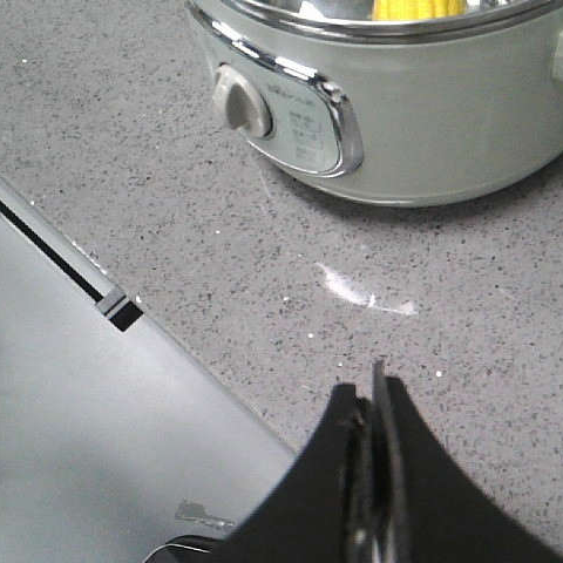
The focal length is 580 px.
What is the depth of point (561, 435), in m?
0.283
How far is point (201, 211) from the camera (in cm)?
37.0
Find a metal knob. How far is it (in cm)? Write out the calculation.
Pixel: (241, 106)
Endpoints: (216, 82), (267, 134)
Size in the image = sqrt((267 - 216)^2 + (134 - 82)^2) = 73 px
Actual size: about 3.7 cm
Distance from the camera = focal length * actual size / size in the image = 580 * 3.7 / 73 = 29.4 cm
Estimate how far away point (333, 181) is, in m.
0.314
